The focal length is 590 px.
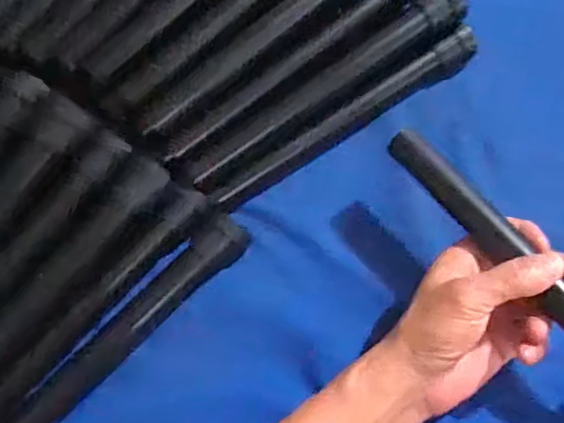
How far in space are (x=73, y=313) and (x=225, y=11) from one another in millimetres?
245

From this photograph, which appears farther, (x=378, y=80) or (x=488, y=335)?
(x=378, y=80)

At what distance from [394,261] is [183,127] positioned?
0.182 meters

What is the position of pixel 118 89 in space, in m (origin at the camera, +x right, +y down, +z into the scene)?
(-0.115, -0.087, 0.447)

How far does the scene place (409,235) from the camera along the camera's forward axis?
435mm

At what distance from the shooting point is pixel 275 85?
45.1cm

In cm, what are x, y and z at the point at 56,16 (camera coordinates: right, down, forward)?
(-16.8, -14.9, 48.0)

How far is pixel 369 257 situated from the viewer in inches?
17.01

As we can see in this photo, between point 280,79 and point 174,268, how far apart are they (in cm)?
16.0

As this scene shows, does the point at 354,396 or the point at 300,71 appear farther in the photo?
the point at 300,71

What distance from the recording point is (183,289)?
446 mm

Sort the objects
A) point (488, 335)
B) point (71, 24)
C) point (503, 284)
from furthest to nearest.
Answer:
point (71, 24) > point (488, 335) > point (503, 284)

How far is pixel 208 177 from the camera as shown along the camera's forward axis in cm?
44.6

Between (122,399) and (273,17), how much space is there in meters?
0.298

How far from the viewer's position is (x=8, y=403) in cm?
42.4

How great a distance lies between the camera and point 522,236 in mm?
358

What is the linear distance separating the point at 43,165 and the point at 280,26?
0.194m

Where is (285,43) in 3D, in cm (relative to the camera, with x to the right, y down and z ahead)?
(0.4, -12.8, 45.4)

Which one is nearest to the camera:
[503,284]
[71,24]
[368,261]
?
[503,284]

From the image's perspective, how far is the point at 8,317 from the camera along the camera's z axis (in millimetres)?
428

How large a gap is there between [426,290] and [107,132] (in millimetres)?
248

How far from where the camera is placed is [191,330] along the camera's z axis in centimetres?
44.4

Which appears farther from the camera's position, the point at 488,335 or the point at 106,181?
the point at 106,181
